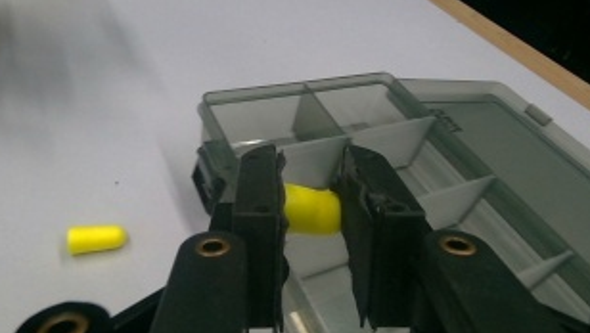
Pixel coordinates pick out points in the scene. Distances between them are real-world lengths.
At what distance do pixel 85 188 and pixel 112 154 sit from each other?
0.028 m

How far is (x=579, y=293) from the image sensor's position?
194mm

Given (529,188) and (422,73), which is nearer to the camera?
(529,188)

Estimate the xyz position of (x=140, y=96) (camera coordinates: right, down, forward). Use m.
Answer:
(-0.105, -0.047, 0.275)

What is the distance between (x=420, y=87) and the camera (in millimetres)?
313

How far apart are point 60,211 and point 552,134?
13.64 inches

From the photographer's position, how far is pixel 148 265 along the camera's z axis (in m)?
0.193

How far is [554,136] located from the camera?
1.089 feet

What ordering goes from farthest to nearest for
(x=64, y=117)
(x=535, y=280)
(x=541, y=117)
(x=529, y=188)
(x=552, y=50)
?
(x=552, y=50) > (x=541, y=117) > (x=529, y=188) > (x=64, y=117) > (x=535, y=280)

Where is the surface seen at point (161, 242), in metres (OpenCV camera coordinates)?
(-0.066, 0.037, 0.203)

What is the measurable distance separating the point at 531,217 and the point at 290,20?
10.93 inches

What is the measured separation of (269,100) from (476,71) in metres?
0.245

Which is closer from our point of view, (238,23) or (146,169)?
(146,169)

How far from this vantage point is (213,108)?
0.735 ft

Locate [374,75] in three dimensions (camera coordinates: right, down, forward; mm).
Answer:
(51, -59, 271)

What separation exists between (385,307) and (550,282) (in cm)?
16.9

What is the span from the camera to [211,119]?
0.686ft

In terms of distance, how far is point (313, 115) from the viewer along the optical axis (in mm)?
246

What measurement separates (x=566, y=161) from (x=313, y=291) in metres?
0.231

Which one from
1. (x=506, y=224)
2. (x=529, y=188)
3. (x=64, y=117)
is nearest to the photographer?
(x=506, y=224)

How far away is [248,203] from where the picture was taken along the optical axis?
7.5cm

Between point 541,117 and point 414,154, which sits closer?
point 414,154

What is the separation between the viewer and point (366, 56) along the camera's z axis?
0.376m
